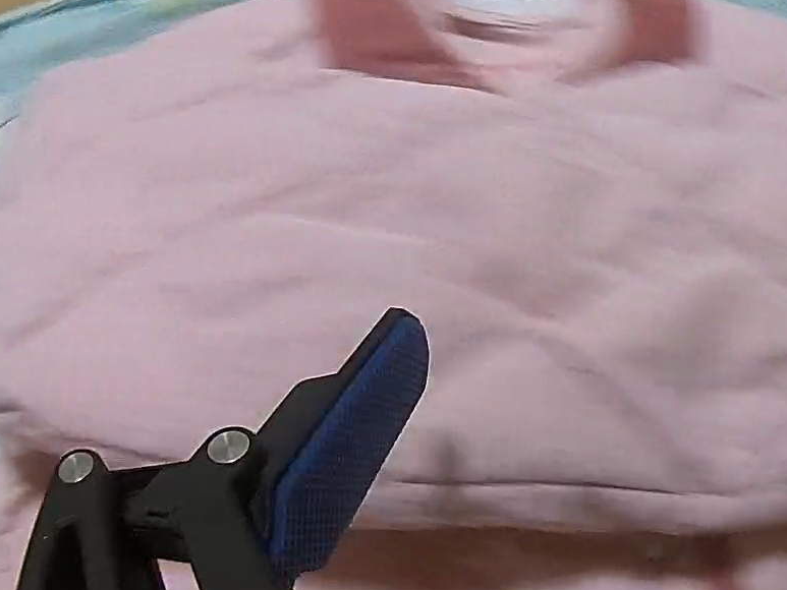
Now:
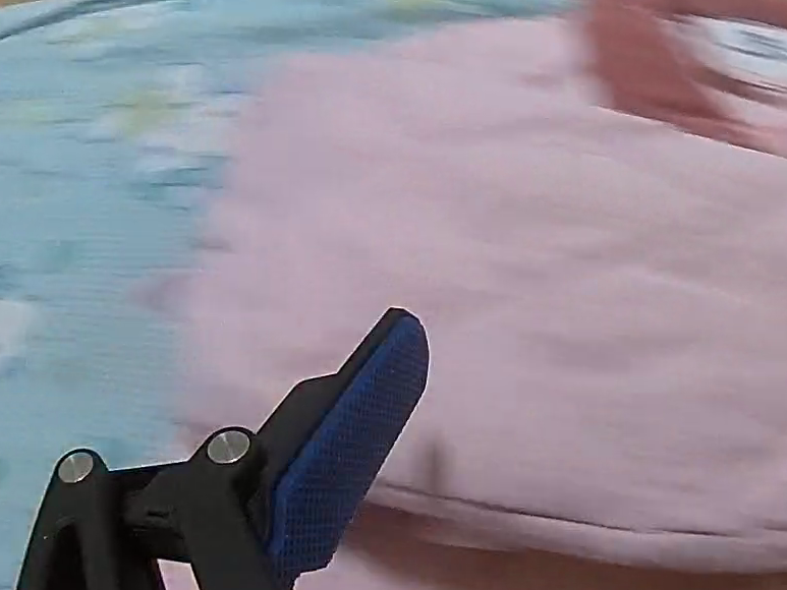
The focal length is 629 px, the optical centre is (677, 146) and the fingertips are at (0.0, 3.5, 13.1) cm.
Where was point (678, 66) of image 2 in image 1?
[412, 17]
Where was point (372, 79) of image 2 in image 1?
[125, 80]
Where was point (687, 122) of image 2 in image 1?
[407, 71]
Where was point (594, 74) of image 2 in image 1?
[318, 38]
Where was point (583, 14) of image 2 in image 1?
out of view
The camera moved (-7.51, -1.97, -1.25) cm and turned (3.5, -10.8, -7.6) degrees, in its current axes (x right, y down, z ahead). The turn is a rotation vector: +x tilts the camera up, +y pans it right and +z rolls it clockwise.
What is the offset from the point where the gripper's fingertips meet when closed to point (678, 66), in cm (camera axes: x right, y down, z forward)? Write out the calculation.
Match in image 1: (412, 17)
Lens distortion: too large to triangulate
Estimated depth ~ 33.3 cm
Right of the camera = (x - centre x) * depth / focal length = (678 - 677) * 33.3 / 629 = 0.1 cm
Down from the camera = (y - centre y) * depth / focal length = (66 - 146) * 33.3 / 629 = -4.2 cm
Offset = (right, down, depth) - fingertips = (0.1, -4.2, 33.3) - (0.0, 3.5, 13.1) = (0.1, -7.7, 20.2) cm
Between the fingers? no
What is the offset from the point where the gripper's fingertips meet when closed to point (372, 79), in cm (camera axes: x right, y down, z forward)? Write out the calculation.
Match in image 1: (125, 80)
Lens distortion: too large to triangulate
Estimated depth ~ 25.0 cm
Right of the camera ~ -13.3 cm
Down from the camera ~ -2.9 cm
Offset = (right, down, depth) - fingertips = (-13.3, -2.9, 25.0) - (0.0, 3.5, 13.1) = (-13.3, -6.4, 11.9) cm
Between the fingers? no
